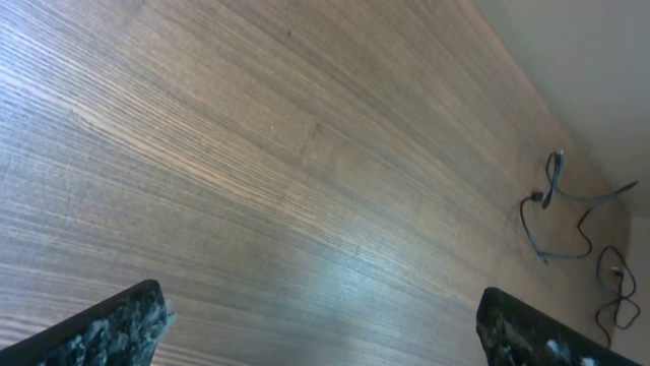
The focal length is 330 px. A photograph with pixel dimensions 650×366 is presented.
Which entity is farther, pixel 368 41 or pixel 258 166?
pixel 368 41

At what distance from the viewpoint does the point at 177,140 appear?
0.25 meters

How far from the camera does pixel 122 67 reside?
0.23 m

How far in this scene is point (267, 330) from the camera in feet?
0.95

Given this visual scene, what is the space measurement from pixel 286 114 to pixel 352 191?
10.4 cm

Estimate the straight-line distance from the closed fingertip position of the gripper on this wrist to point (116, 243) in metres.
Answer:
0.20

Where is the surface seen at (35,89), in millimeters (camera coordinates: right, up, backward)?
(-180, 58, -202)

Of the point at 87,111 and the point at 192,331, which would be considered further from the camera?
the point at 192,331

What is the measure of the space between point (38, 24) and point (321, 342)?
330 mm

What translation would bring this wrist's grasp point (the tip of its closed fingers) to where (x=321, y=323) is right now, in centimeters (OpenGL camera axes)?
(-0.3, -10.3, -22.6)

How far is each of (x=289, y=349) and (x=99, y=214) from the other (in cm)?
19.7

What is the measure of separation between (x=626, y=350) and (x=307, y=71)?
3.205 feet

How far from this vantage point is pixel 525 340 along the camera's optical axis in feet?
0.24

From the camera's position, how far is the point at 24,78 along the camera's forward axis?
0.654 feet

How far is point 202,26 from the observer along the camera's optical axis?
10.06 inches

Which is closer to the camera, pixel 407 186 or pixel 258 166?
pixel 258 166

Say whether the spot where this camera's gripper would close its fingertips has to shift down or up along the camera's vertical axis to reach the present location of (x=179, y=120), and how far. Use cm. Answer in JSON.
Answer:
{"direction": "up", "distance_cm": 8.2}

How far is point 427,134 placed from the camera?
0.40 m

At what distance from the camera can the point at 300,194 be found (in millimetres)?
306

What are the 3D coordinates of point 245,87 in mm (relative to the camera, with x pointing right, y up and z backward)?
(-67, 80, -275)

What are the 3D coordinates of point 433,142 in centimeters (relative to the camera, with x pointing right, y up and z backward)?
(13.3, 5.1, -40.8)

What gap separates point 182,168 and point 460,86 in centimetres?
36.4

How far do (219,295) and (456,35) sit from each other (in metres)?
0.42

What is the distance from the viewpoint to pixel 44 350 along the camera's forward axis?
0.187 feet

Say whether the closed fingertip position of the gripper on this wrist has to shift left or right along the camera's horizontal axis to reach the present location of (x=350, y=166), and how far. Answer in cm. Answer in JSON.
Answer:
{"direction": "right", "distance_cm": 2.7}

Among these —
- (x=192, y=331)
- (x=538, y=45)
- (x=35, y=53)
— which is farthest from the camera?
(x=538, y=45)

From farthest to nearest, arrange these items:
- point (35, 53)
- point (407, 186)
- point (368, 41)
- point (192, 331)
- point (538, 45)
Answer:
point (538, 45) > point (407, 186) > point (368, 41) > point (192, 331) > point (35, 53)
